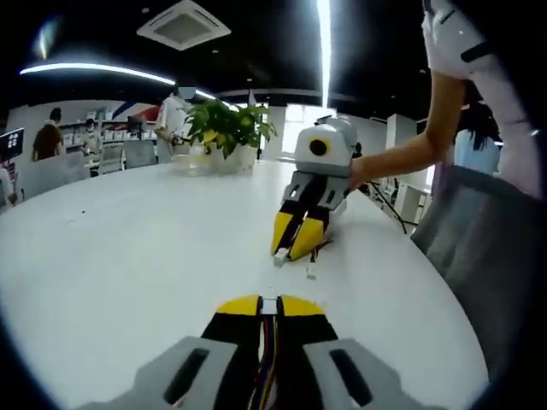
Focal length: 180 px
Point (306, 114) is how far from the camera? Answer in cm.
Depth: 487.1cm.
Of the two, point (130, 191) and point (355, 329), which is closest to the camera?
Point (355, 329) is nearer the lens.
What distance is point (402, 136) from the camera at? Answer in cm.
Close to 362.7cm.
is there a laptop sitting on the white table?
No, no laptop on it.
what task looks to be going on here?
Two grippers seem to be handling small wired connectors on a white table.
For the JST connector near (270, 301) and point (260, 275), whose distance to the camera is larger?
Point (260, 275), by depth.
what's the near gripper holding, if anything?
It has a small white piece with coloured wires between its yellow-tipped jaws.
